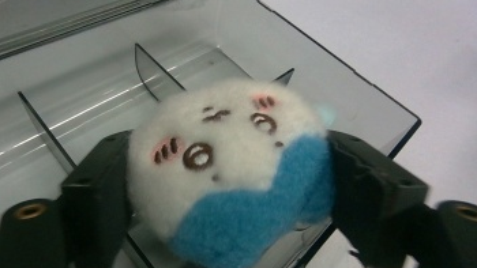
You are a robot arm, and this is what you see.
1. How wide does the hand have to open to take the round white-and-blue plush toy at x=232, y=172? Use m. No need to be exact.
Approx. 0.06m.
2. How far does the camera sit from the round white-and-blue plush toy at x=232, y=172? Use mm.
Approx. 67mm.
